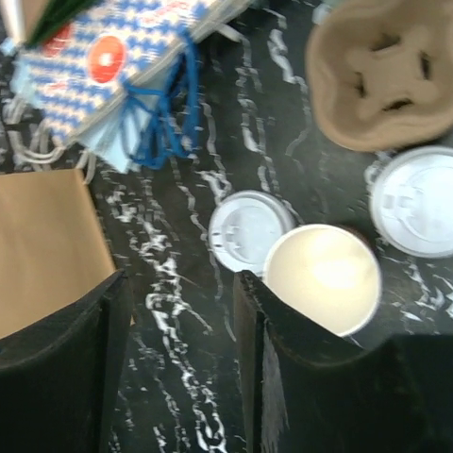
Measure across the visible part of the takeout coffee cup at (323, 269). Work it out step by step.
True size ≈ 8.5 cm
Edges: (278, 241), (377, 304)
Size in the image = √((377 − 278)² + (304 − 241)²) = 117 px
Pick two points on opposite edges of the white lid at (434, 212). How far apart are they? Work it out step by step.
True size ≈ 8.6 cm
Edges: (434, 146), (434, 257)
Size in the image = 257 − 146 = 111 px
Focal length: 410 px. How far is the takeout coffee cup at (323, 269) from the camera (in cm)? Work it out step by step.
Distance = focal length × true size ÷ size in the image = 410 × 8.5 ÷ 117 = 29.8 cm
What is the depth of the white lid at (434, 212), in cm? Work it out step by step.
Distance = focal length × true size ÷ size in the image = 410 × 8.6 ÷ 111 = 31.8 cm
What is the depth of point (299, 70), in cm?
38.4
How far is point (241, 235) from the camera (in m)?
0.420
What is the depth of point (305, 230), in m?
0.313
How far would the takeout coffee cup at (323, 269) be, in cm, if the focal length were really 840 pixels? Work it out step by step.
Distance = focal length × true size ÷ size in the image = 840 × 8.5 ÷ 117 = 61.0 cm
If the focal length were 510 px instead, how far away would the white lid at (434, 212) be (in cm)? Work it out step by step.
Distance = focal length × true size ÷ size in the image = 510 × 8.6 ÷ 111 = 39.5 cm
